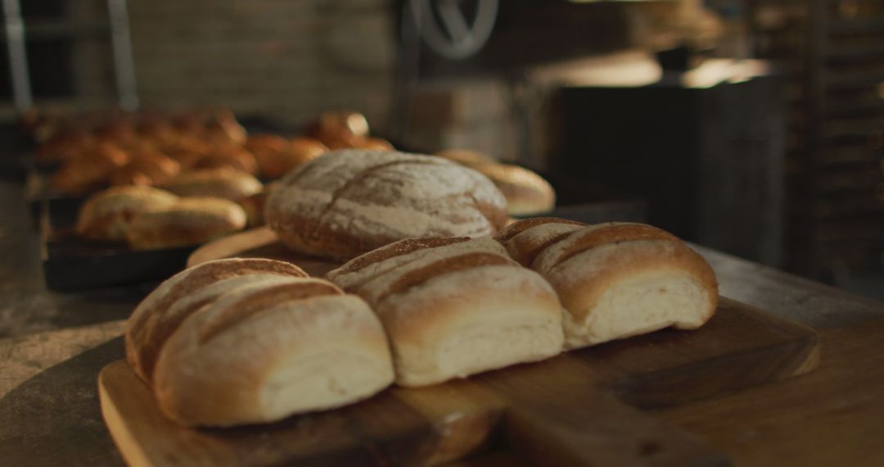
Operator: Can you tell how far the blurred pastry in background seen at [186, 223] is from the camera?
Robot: 110.0 cm
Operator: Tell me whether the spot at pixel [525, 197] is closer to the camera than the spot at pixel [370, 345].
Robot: no
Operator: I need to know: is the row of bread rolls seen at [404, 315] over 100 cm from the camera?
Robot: no
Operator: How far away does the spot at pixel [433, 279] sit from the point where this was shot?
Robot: 73.7 cm
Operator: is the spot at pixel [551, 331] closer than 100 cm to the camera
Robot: yes
